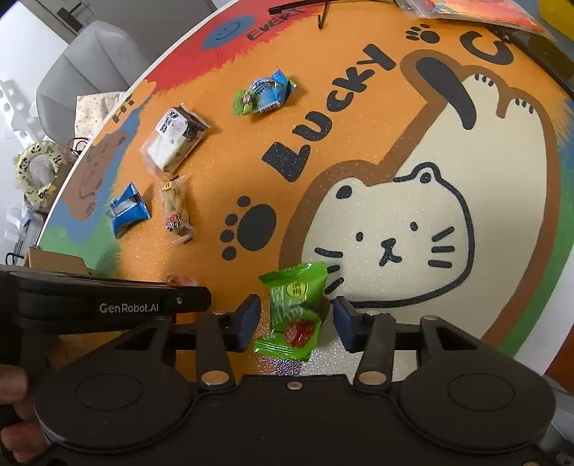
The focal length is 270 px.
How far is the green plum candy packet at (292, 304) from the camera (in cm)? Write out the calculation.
Physical span: about 5.0 cm
Edge pixels: (288, 360), (295, 265)
Span in the image = sqrt((295 - 288)^2 + (360 - 265)^2) = 95 px
Depth = focal length * physical span / span in the image = 270 * 5.0 / 95 = 14.2 cm
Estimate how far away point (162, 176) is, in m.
0.252
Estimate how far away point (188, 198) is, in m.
0.230
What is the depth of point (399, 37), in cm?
21.0
